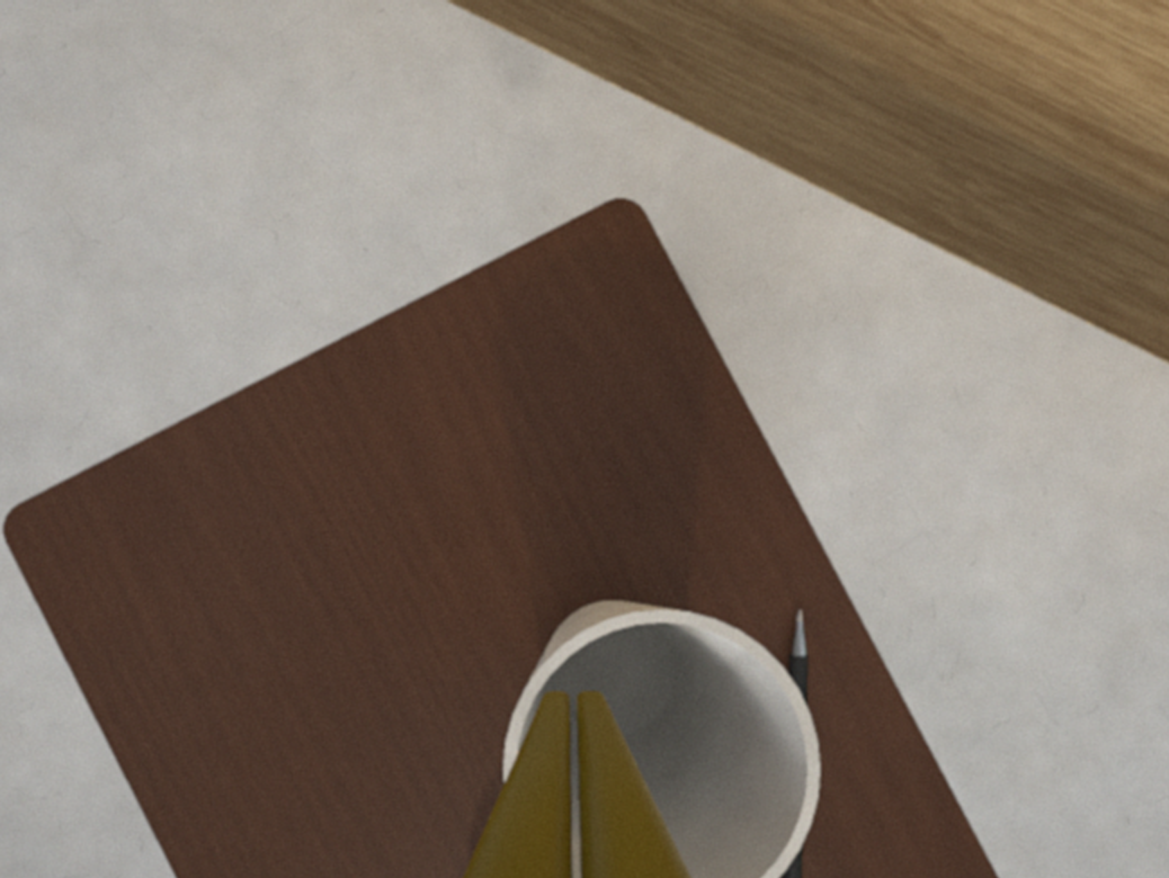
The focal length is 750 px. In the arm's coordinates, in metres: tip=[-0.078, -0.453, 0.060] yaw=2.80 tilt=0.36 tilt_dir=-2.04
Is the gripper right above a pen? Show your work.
Pen: at (795, 869)
Where the gripper would land: (561, 649)
Error right in the image ≈ 0.088 m
Error up in the image ≈ -0.102 m
Image right, in the arm's axes = (cos(yaw), sin(yaw)) = (cos(2.80), sin(2.80)) = (-0.942, 0.335)
Image up, in the arm's axes = (-sin(yaw), cos(yaw)) = (-0.335, -0.942)
Move = error right × image right + error up × image up = 0.088 × (-0.942, 0.335) + (-0.102) × (-0.335, -0.942) = (-0.049, 0.126) m
Goal = tip + move = (-0.078, -0.453) + (-0.049, 0.126) = (-0.127, -0.327) m
Length of the move = √((-0.049)² + 0.126²) = 0.135 m
Lined up (within 0.02 m)? 0.135 ≥ 0.02, so no
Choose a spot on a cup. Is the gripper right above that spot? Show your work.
Cup: at (691, 738)
Where the gripper would land: (561, 649)
Error right in the image ≈ 0.045 m
Error up in the image ≈ -0.044 m
Image right, in the arm's axes = (cos(yaw), sin(yaw)) = (cos(2.80), sin(2.80)) = (-0.942, 0.335)
Image up, in the arm's axes = (-sin(yaw), cos(yaw)) = (-0.335, -0.942)
Move = error right × image right + error up × image up = 0.045 × (-0.942, 0.335) + (-0.044) × (-0.335, -0.942) = (-0.028, 0.057) m
Goal = tip + move = (-0.078, -0.453) + (-0.028, 0.057) = (-0.106, -0.396) m
Length of the move = √((-0.028)² + 0.057²) = 0.064 m
Lined up (within 0.02 m)? 0.064 ≥ 0.02, so no
